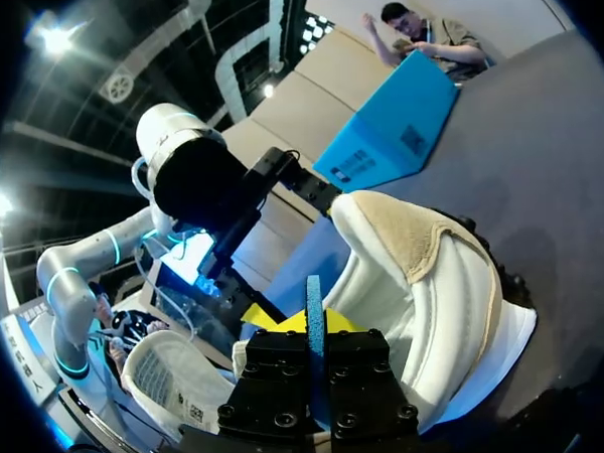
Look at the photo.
Operator: What's the distance to the spot at (349, 98) from the camera position? Round it.
Robot: Approximately 2.1 m.
Operator: What distance separates the spot at (227, 134) from the camera? Round it.
Robot: Approximately 1.9 m.
Operator: Please compute the straight-line distance between the padded heel collar at (424, 266) and the spot at (349, 98). Round it.
Robot: Approximately 2.6 m.
Operator: distance the spot at (354, 74) and the spot at (393, 207)
Round it.
Robot: Approximately 2.6 m.
Operator: How far does the spot at (220, 307) lie from the point of view of this shot? Round it.
Robot: Approximately 2.0 m.
Operator: What's the camera's distance to the spot at (354, 74)? Round it.
Robot: Approximately 2.0 m.
Operator: What depth would a depth sensor at the camera report for the spot at (242, 223)? Round it.
Robot: Approximately 0.2 m.
Operator: How far does the camera sit from the spot at (144, 304)? Round it.
Robot: Approximately 2.1 m.
